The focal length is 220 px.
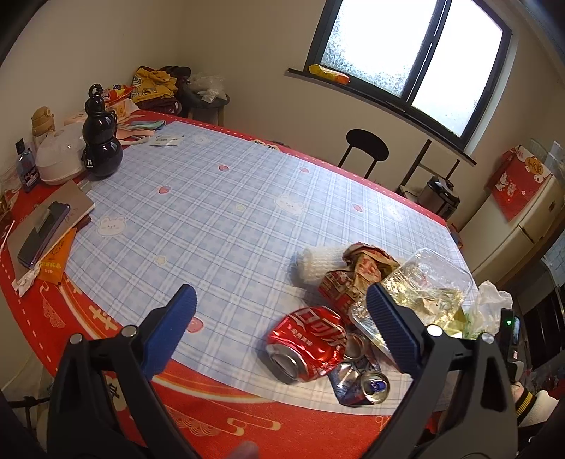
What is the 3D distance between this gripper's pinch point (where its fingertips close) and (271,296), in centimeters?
20.6

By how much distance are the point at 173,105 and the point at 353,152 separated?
1.179 meters

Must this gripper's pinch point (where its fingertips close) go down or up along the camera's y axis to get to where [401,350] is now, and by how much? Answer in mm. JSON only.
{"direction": "down", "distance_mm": 18}

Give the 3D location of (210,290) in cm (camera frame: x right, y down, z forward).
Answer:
(-10.7, 9.6, 30.2)

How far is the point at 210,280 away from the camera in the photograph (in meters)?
0.313

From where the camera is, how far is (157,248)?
12.65 inches

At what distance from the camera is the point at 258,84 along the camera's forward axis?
3.757 ft

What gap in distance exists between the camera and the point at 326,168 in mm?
648

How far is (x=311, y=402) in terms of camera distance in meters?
0.219

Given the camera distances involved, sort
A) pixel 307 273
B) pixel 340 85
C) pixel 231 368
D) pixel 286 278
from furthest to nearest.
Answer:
pixel 340 85
pixel 286 278
pixel 307 273
pixel 231 368

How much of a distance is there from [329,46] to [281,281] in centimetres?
142.4

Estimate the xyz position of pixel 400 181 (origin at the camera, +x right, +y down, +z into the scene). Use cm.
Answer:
(90.6, -34.7, 148.1)

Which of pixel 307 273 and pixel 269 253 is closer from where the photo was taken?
pixel 307 273

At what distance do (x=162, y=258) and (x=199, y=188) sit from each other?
0.192 metres

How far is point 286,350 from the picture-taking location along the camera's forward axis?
8.82 inches

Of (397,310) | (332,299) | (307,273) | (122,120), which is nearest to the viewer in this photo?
(397,310)

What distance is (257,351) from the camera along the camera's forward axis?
0.847 ft

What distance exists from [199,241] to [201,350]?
0.185 m

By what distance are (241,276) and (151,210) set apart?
0.225 meters

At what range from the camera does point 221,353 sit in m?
0.243

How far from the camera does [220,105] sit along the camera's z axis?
1.051m

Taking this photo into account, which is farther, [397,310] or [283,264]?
[283,264]

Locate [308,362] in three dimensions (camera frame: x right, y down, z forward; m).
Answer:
(0.030, 0.158, 0.216)

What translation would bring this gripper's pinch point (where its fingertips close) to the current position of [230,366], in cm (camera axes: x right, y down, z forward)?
(-6.8, 14.7, 10.3)

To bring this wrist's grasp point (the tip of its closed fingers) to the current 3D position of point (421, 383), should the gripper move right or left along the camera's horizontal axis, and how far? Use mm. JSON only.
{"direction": "right", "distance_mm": 42}

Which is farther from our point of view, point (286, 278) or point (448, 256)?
point (448, 256)

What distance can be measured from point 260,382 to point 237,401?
0.137 feet
